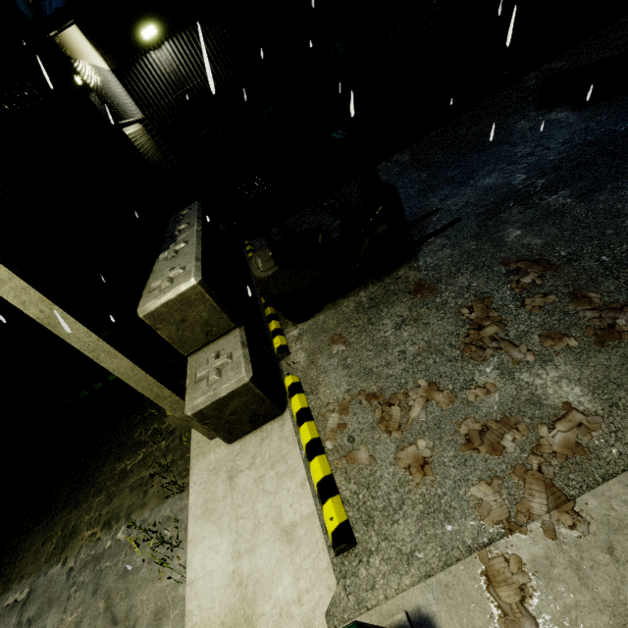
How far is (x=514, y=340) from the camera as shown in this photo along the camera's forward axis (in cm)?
360

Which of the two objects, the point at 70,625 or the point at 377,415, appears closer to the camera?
the point at 377,415

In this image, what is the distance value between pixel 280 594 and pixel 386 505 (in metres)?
1.30

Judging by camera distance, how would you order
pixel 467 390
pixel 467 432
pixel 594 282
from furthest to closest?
pixel 594 282 > pixel 467 390 > pixel 467 432

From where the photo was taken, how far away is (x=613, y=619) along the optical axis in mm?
1927

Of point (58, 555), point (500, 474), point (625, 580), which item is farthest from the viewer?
point (58, 555)

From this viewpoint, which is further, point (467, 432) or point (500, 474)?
point (467, 432)

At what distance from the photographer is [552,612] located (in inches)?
80.5

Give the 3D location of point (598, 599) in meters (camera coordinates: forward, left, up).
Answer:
(2.01, -1.81, -1.82)

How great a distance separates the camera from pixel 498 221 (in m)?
5.10

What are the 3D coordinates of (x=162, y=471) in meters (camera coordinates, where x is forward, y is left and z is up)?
(5.28, 2.55, -2.65)

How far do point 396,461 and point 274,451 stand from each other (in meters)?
1.62

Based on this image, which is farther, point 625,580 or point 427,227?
point 427,227

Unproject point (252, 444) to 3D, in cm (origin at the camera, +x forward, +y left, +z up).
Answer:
(428, 84, -179)

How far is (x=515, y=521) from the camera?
2.54 meters

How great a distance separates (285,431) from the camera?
4.21 m

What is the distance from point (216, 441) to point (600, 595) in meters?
4.17

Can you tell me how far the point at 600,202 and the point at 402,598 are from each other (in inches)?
215

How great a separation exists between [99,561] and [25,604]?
1292mm

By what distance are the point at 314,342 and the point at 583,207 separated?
4.38 m

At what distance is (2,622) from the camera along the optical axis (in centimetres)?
452

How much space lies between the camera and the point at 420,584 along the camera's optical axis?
7.92 feet

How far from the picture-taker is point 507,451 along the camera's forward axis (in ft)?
9.46
